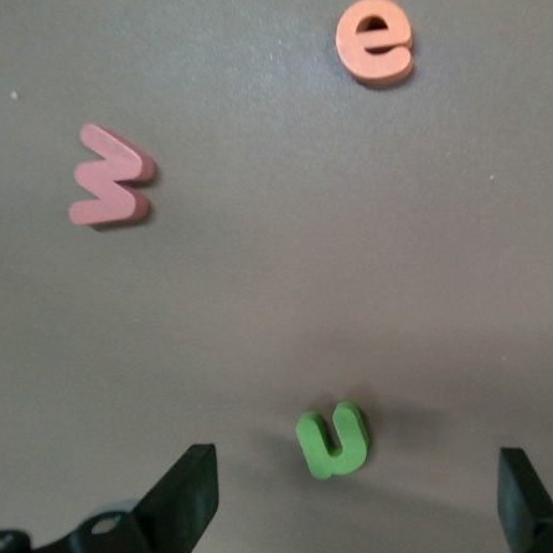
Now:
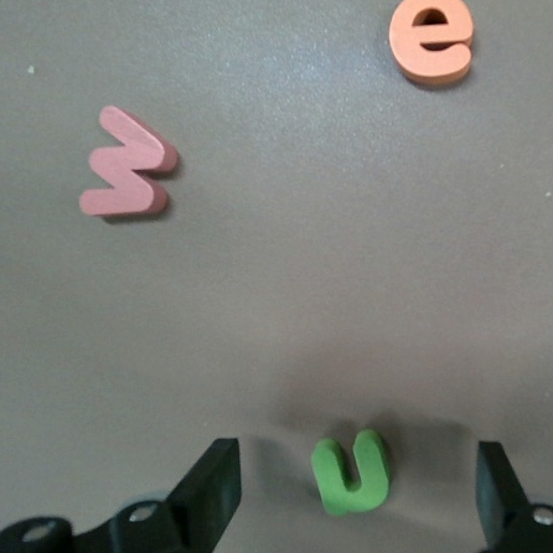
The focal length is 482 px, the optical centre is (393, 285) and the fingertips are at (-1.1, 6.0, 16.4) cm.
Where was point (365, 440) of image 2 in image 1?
[343, 410]
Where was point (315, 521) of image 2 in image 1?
[304, 485]
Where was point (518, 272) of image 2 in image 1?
[471, 249]
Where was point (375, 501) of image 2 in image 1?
[355, 464]
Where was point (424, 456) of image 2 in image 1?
[398, 422]
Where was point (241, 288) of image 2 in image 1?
[221, 281]
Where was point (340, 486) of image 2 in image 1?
[323, 453]
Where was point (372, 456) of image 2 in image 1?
[350, 424]
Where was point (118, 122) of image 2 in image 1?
[98, 138]
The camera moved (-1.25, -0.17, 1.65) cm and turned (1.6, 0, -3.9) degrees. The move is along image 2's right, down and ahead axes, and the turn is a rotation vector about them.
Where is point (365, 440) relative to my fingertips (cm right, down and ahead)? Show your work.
In image 1: (343, 410)
Lens distortion: small
Without the rotation = (343, 410) rotated by (-1.6, 0, 3.9) degrees = (334, 421)
Shift in x = 334 - 365 = -31 px
Pixels from centre = 334 - 393 = -59 px
Depth = (focal length * move right - pixels from centre * move ahead) / shift = (482 * (-1.25) - (-59) * 1.65) / (-31) = (-602.5 - (-97.35)) / (-31) = -505.15 / (-31) = 16.3 cm
Right of the camera = (x - centre x) * depth / focal length = (365 - 393) * 16.3 / 482 = -0.9 cm
Down from the camera = (y - centre y) * depth / focal length = (440 - 285) * 16.3 / 482 = 5.2 cm
Offset = (right, down, depth) - fingertips = (-0.9, 5.2, 16.3) - (-1.1, 6.0, 16.4) = (0.2, -0.8, -0.1) cm
Between the fingers? yes
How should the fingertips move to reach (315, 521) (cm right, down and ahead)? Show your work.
In image 1: (304, 485)
Lens distortion: small
Without the rotation = (304, 485) rotated by (-1.6, 0, 3.9) degrees = (289, 494)
Shift in y = 494 - 521 = -27 px
Pixels from centre = 494 - 285 = 209 px
Depth = (focal length * move down - pixels from centre * move ahead) / shift = (482 * (-0.17) - 209 * 1.65) / (-27) = (-81.94 - 344.85) / (-27) = -426.79 / (-27) = 15.8 cm
Right of the camera = (x - centre x) * depth / focal length = (315 - 393) * 15.8 / 482 = -2.6 cm
Down from the camera = (y - centre y) * depth / focal length = (521 - 285) * 15.8 / 482 = 7.7 cm
Offset = (right, down, depth) - fingertips = (-2.6, 7.7, 15.8) - (-1.1, 6.0, 16.4) = (-1.5, 1.7, -0.6) cm
Between the fingers? maybe
